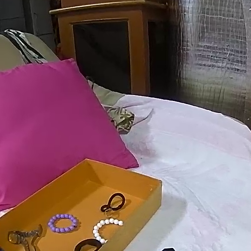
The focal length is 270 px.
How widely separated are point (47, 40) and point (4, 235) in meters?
4.859

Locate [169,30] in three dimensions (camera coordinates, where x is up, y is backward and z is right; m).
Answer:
(0.440, -1.152, 0.209)

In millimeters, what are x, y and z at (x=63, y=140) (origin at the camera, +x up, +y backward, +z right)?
(-34, -593, -141)

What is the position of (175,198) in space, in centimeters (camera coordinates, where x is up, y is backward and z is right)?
(-15.3, -55.1, 11.1)

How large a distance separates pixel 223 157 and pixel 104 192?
352 mm

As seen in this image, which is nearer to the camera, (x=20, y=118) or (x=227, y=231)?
(x=227, y=231)

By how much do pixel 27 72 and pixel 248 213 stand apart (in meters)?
0.627

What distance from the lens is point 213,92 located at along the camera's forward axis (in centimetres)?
118.3

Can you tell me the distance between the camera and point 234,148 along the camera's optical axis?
0.713 m

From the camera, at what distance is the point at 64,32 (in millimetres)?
1136

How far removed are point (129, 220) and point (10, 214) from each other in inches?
8.69

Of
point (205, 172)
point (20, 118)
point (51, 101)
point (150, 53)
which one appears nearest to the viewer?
point (20, 118)

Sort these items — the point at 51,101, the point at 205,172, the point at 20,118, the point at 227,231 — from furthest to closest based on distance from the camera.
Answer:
the point at 205,172 > the point at 51,101 > the point at 20,118 > the point at 227,231

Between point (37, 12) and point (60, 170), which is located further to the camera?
point (37, 12)

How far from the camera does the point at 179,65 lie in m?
1.206

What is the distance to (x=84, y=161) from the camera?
595 mm

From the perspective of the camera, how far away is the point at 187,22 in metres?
1.101

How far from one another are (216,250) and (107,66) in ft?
2.945

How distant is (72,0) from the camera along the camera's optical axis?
41.99 inches

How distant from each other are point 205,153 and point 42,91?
0.467m

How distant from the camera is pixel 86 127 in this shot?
650mm

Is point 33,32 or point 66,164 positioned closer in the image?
point 66,164

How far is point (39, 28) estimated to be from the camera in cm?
454.1
